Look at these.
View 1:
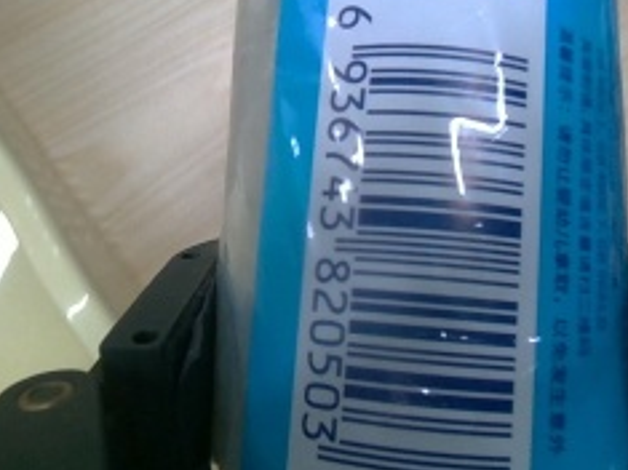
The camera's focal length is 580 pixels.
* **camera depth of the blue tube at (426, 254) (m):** 0.065
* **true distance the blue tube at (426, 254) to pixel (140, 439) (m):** 0.042
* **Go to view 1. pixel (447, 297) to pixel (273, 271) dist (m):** 0.021
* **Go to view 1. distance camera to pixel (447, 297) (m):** 0.064
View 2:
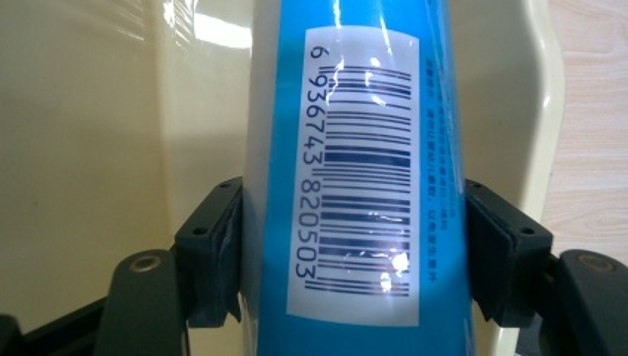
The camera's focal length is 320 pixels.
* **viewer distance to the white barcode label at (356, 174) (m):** 0.066
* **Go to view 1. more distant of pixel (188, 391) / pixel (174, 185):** pixel (174, 185)
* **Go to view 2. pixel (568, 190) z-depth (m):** 0.303
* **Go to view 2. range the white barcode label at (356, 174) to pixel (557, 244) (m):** 0.349
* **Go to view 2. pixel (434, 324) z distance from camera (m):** 0.066
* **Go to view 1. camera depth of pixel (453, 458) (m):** 0.061
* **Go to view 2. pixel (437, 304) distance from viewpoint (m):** 0.067
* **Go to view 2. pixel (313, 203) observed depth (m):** 0.066
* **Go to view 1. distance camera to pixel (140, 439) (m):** 0.073
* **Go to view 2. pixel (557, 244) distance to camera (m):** 0.317
